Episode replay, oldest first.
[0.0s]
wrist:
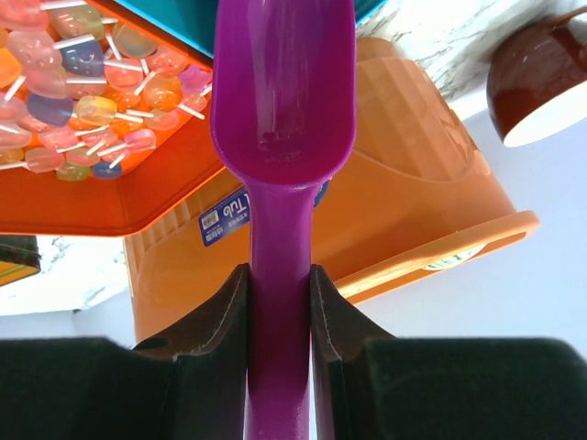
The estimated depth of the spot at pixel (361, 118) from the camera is 232mm.
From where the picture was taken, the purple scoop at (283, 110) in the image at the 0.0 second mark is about 124mm away.
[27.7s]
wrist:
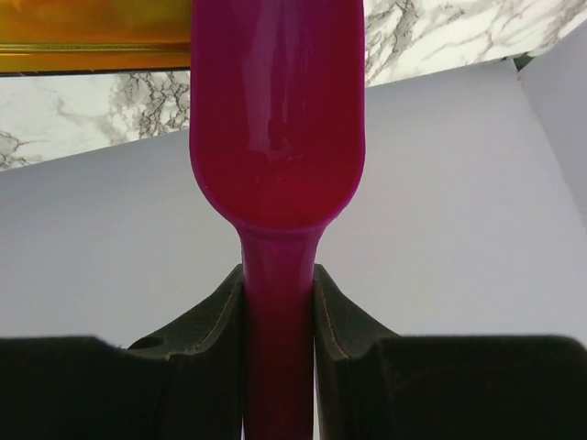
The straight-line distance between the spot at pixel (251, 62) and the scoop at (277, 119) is 17mm.
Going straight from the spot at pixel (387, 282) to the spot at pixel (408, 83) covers 231mm.
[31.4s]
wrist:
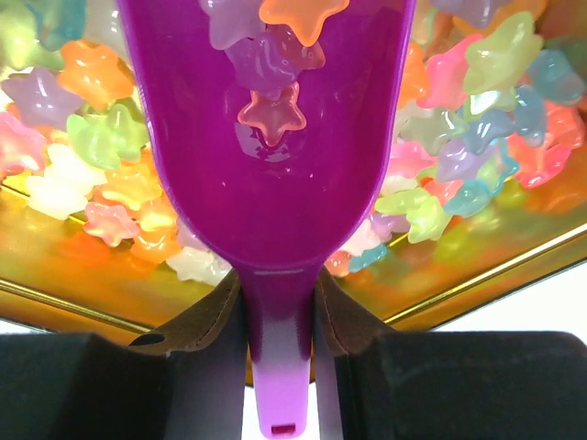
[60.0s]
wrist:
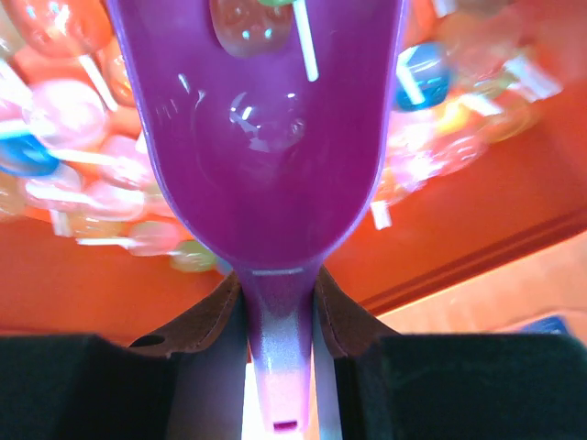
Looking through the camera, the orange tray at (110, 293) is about 175mm away.
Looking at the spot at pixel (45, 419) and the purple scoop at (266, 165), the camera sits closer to the spot at pixel (45, 419).
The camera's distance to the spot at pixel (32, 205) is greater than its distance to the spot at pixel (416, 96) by 23mm.
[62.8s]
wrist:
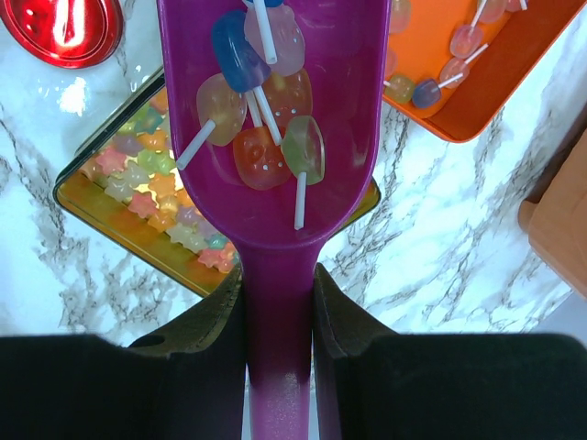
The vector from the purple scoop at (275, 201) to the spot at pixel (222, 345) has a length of 47mm.
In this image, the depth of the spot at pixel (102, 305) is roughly 355mm.
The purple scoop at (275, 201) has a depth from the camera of 112mm.
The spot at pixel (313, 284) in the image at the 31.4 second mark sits 109mm from the camera.
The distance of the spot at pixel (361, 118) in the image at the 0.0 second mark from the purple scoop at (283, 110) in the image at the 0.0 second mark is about 120mm.
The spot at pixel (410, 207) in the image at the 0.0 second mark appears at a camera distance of 206mm.
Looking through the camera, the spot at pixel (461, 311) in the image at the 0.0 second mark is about 450mm away.
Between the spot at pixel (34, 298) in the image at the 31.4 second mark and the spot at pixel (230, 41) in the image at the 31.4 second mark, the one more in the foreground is the spot at pixel (230, 41) in the image at the 31.4 second mark.
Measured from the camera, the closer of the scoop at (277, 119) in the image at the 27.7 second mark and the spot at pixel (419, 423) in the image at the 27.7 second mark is the spot at pixel (419, 423) in the image at the 27.7 second mark.
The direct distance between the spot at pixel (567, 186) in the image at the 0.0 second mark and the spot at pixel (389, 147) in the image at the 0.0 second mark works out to 333mm.
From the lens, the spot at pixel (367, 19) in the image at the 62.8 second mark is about 96mm away.
